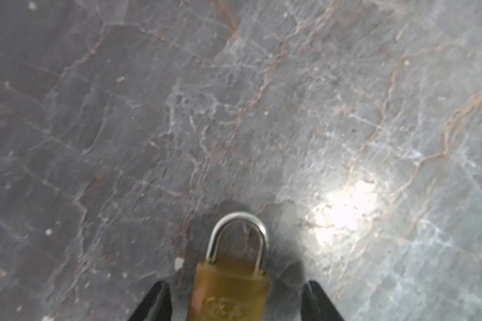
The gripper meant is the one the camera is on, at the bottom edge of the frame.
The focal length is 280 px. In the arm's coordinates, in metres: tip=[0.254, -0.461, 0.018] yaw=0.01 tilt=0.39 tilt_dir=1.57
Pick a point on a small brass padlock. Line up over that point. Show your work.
Small brass padlock: pixel (229, 310)
Going straight down, the gripper lands at: (231, 301)
Error right in the picture: about -0.001 m
Error up in the picture: about 0.001 m
Picture right, in the arm's axes = (cos(yaw), sin(yaw)) = (cos(0.01), sin(0.01)) = (1.000, 0.010)
Picture up, in the arm's axes = (-sin(yaw), cos(yaw)) = (-0.010, 1.000)
Move = error right * picture right + error up * picture up = -0.001 * (1.000, 0.010) + 0.001 * (-0.010, 1.000) = (-0.001, 0.001) m
Target = tip + move = (0.254, -0.461) + (-0.001, 0.001) = (0.253, -0.460) m
Distance to move = sqrt((-0.001)^2 + 0.001^2) = 0.001 m
Already lined up (within 0.02 m)? 0.001 < 0.02, so yes
